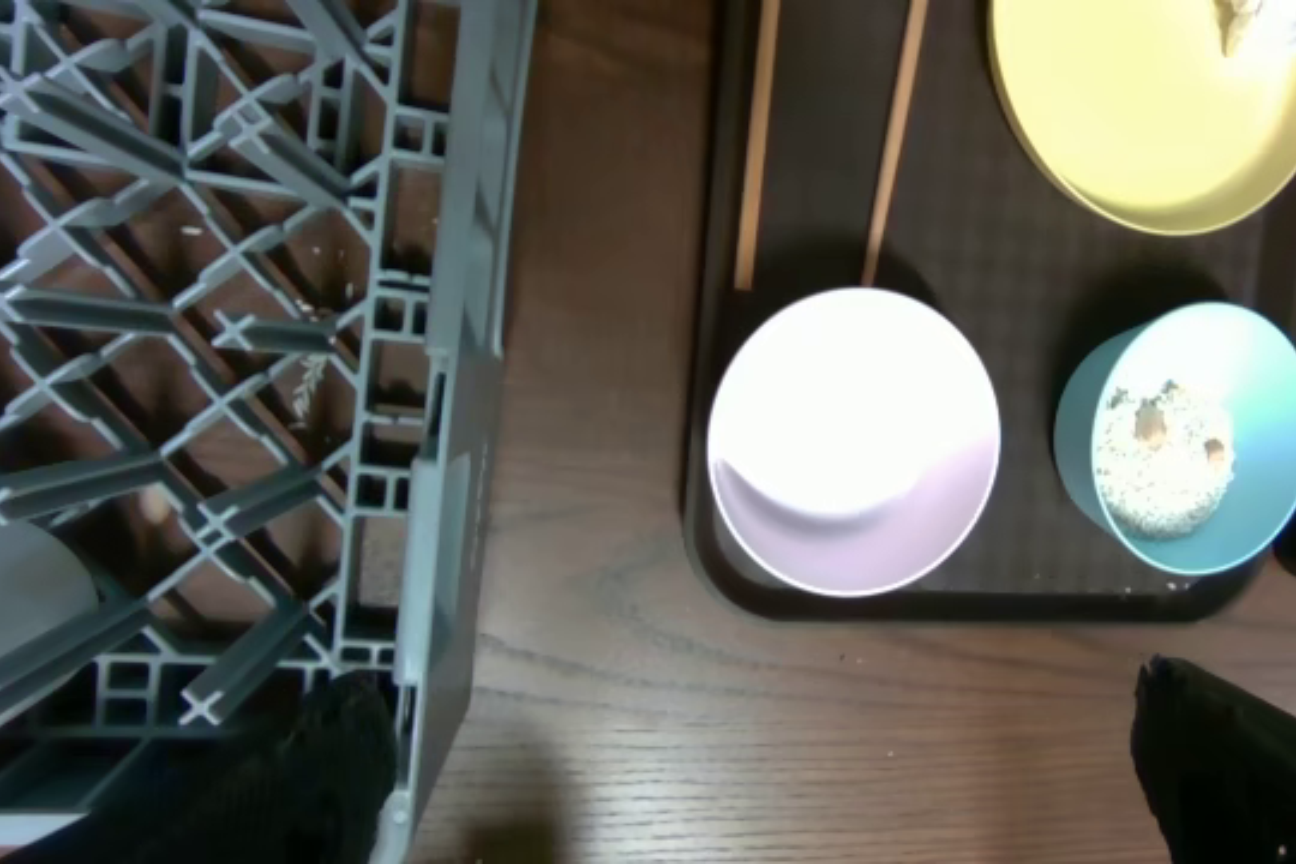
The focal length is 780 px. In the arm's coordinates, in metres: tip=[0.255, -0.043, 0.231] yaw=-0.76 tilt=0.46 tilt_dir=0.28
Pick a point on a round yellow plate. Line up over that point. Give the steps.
Round yellow plate: at (1167, 128)
Going straight down, the gripper lands at: (606, 477)
Gap right in the picture ≈ 0.264 m
Gap up in the picture ≈ 0.167 m
Picture right, in the arm's axes = (cos(yaw), sin(yaw)) = (cos(-0.76), sin(-0.76)) = (0.725, -0.689)
Picture up, in the arm's axes = (-sin(yaw), cos(yaw)) = (0.689, 0.725)
Move = gap right × picture right + gap up × picture up = 0.264 × (0.725, -0.689) + 0.167 × (0.689, 0.725) = (0.306, -0.061) m
Target = tip + move = (0.255, -0.043) + (0.306, -0.061) = (0.561, -0.104) m
Length of the move = √(0.306² + (-0.061)²) = 0.312 m
Lined up before the move (within 0.02 m)? 0.312 ≥ 0.02, so no
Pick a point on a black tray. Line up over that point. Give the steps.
Black tray: at (1040, 277)
Going straight down, the gripper lands at: (606, 477)
Gap right in the picture ≈ 0.199 m
Gap up in the picture ≈ 0.093 m
Picture right, in the arm's axes = (cos(yaw), sin(yaw)) = (cos(-0.76), sin(-0.76)) = (0.725, -0.689)
Picture up, in the arm's axes = (-sin(yaw), cos(yaw)) = (0.689, 0.725)
Move = gap right × picture right + gap up × picture up = 0.199 × (0.725, -0.689) + 0.093 × (0.689, 0.725) = (0.208, -0.070) m
Target = tip + move = (0.255, -0.043) + (0.208, -0.070) = (0.463, -0.113) m
Length of the move = √(0.208² + (-0.070)²) = 0.219 m
Lined up before the move (within 0.02 m)? 0.219 ≥ 0.02, so no
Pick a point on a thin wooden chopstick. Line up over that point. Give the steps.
Thin wooden chopstick: at (891, 159)
Going straight down, the gripper lands at: (606, 477)
Gap right in the picture ≈ 0.121 m
Gap up in the picture ≈ 0.140 m
Picture right, in the arm's axes = (cos(yaw), sin(yaw)) = (cos(-0.76), sin(-0.76)) = (0.725, -0.689)
Picture up, in the arm's axes = (-sin(yaw), cos(yaw)) = (0.689, 0.725)
Move = gap right × picture right + gap up × picture up = 0.121 × (0.725, -0.689) + 0.140 × (0.689, 0.725) = (0.184, 0.018) m
Target = tip + move = (0.255, -0.043) + (0.184, 0.018) = (0.439, -0.025) m
Length of the move = √(0.184² + 0.018²) = 0.185 m
Lined up before the move (within 0.02 m)? 0.185 ≥ 0.02, so no
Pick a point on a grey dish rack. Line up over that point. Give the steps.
Grey dish rack: at (207, 159)
Going straight down, the gripper lands at: (606, 477)
Gap right in the picture ≈ -0.142 m
Gap up in the picture ≈ 0.117 m
Picture right, in the arm's axes = (cos(yaw), sin(yaw)) = (cos(-0.76), sin(-0.76)) = (0.725, -0.689)
Picture up, in the arm's axes = (-sin(yaw), cos(yaw)) = (0.689, 0.725)
Move = gap right × picture right + gap up × picture up = -0.142 × (0.725, -0.689) + 0.117 × (0.689, 0.725) = (-0.022, 0.183) m
Target = tip + move = (0.255, -0.043) + (-0.022, 0.183) = (0.233, 0.140) m
Length of the move = √((-0.022)² + 0.183²) = 0.184 m
Lined up before the move (within 0.02 m)? 0.184 ≥ 0.02, so no
